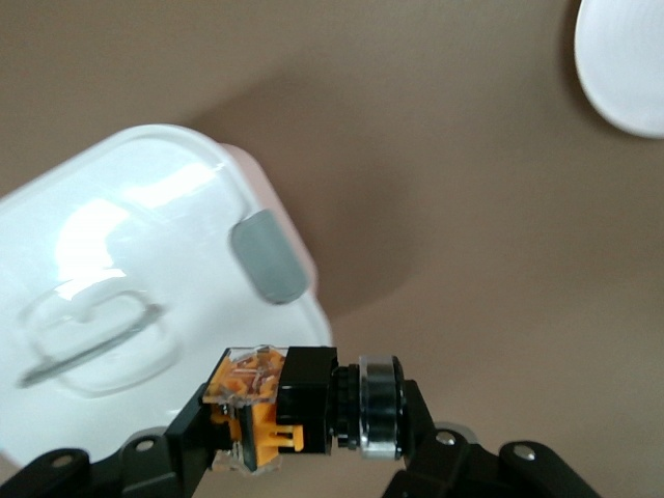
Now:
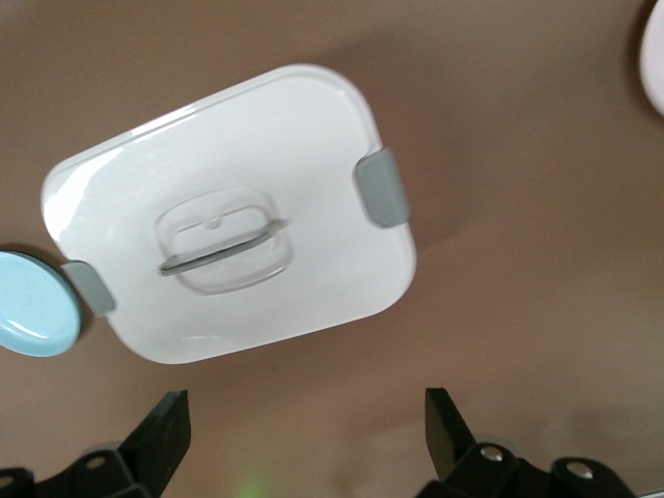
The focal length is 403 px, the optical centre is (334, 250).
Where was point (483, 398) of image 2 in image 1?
hidden
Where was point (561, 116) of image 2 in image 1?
[499, 141]
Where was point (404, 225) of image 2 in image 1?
[307, 296]
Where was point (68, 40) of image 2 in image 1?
out of view
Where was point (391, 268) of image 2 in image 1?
hidden
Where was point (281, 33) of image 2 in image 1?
[171, 86]
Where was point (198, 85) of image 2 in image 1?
hidden
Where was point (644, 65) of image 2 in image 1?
[580, 77]
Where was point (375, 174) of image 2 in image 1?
[253, 244]
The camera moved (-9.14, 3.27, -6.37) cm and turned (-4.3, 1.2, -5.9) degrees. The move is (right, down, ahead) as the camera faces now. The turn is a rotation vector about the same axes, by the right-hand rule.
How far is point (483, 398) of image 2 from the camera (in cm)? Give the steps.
In image 1: hidden, so can't triangulate
Estimated depth ≈ 62.1 cm
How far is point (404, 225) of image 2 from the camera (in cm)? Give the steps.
In image 1: (307, 296)
Lens distortion: small
Without the rotation = (307, 296) rotated by (4.3, -1.2, 5.9) degrees = (296, 262)
Parallax in x = 296 - 404 = -108 px
Pixels from centre = 296 - 334 = -38 px
Depth = (focal length * move right - pixels from centre * move ahead) / parallax = (403 * (-9.14) - (-38) * (-6.37)) / (-108) = (-3683.42 - 242.06) / (-108) = -3925.48 / (-108) = 36.3 cm
